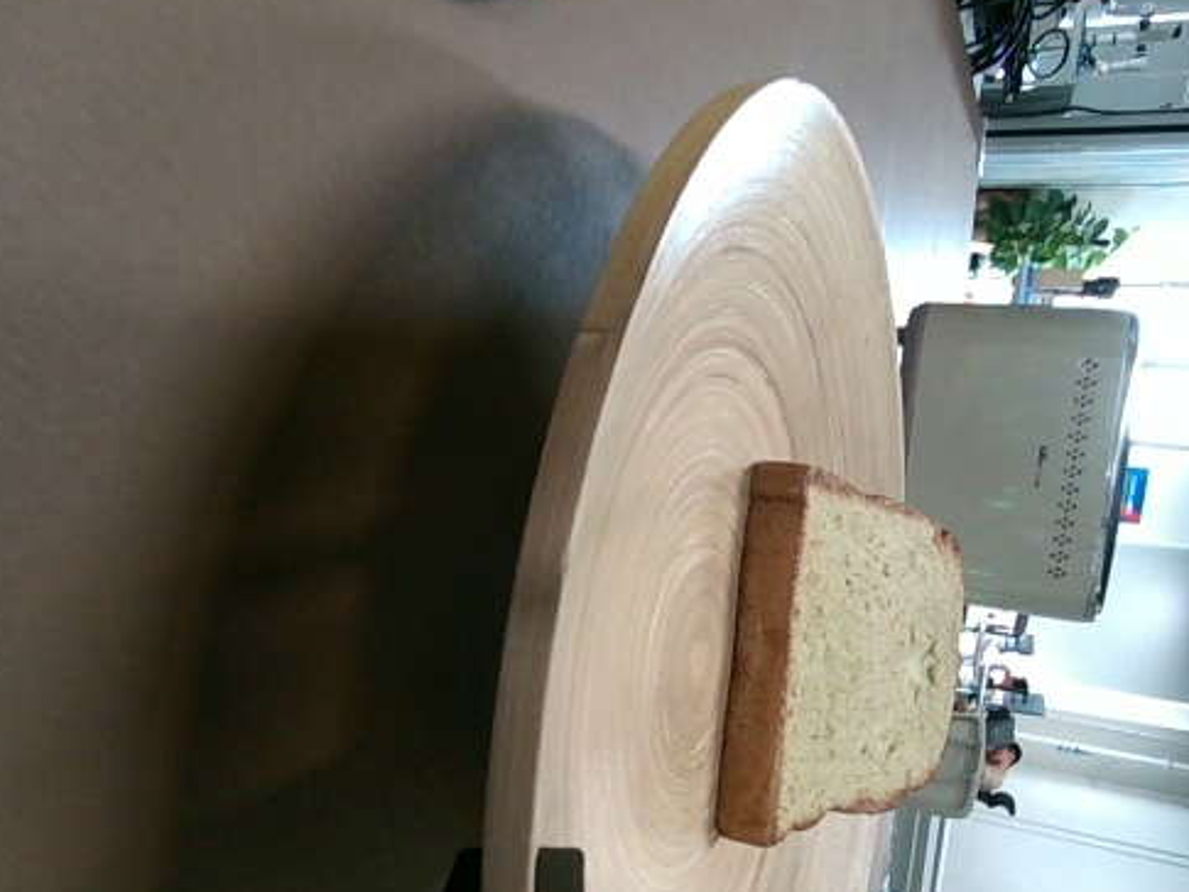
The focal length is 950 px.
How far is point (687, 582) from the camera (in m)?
0.244
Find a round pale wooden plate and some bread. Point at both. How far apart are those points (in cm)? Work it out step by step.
Round pale wooden plate: pixel (736, 349), depth ≈ 24.3 cm
Bread: pixel (851, 577), depth ≈ 29.3 cm
Difference across the image ≈ 7.4 cm
Depth difference = 29.3 - 24.3 = 5.0 cm
Total distance = √(difference across the image² + depth difference²) = √(7.4² + 5.0²) = 8.9 cm
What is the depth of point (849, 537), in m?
0.290
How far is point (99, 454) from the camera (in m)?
0.117
